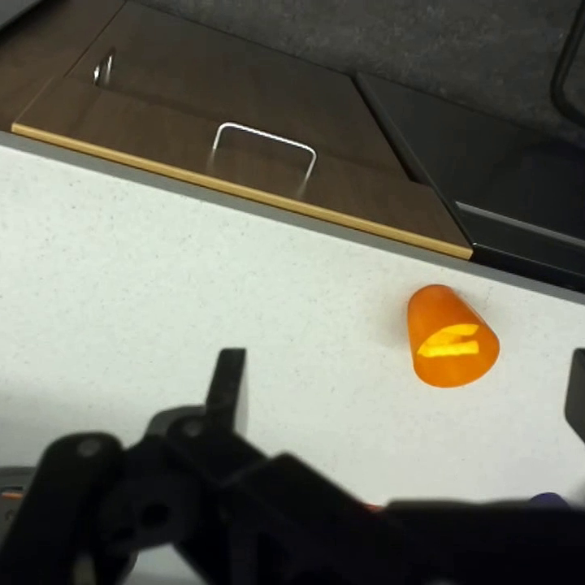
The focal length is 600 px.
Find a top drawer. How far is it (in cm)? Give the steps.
Position in the image: (188, 67)
Edges: (98, 38), (383, 135)
Size in the image = √((383 − 98)² + (135 − 38)²) = 301 px
Physical size ≈ 44.7 cm
Depth = focal length × physical size ÷ size in the image = 600 × 44.7 ÷ 301 = 89.1 cm
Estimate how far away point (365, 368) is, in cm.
65.4
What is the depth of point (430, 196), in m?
0.716
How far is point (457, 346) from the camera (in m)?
0.529
